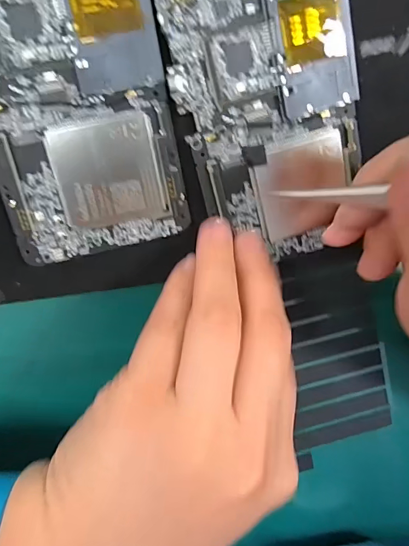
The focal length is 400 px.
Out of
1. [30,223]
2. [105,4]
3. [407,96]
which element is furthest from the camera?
[407,96]

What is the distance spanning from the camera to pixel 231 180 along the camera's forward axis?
0.173 metres

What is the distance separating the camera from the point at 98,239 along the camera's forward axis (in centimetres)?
16.8

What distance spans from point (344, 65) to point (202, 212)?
0.271ft

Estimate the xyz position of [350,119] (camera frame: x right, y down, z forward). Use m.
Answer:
(0.063, -0.068, 0.174)

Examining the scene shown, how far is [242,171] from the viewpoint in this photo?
172 mm

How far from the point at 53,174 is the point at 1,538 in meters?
0.126

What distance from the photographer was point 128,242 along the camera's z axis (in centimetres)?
17.1

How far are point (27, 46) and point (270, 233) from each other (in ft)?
0.405

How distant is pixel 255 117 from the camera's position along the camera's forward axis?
165mm

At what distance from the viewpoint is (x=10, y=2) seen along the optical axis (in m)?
0.131

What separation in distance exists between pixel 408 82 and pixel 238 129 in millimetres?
81

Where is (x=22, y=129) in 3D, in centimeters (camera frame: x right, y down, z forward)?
(-7.0, -5.6, 14.6)

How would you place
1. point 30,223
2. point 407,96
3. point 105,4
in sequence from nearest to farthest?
1. point 105,4
2. point 30,223
3. point 407,96

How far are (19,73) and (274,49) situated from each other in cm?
9.8

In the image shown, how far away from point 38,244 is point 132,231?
0.039 m

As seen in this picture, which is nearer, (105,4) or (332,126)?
(105,4)

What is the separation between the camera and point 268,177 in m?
0.172

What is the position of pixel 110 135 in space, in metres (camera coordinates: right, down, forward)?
(-0.037, -0.056, 0.153)

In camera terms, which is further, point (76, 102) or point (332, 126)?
point (332, 126)

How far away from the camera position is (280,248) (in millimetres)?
189

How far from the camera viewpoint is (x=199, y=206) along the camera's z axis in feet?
0.573

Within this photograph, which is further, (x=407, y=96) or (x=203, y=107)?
(x=407, y=96)
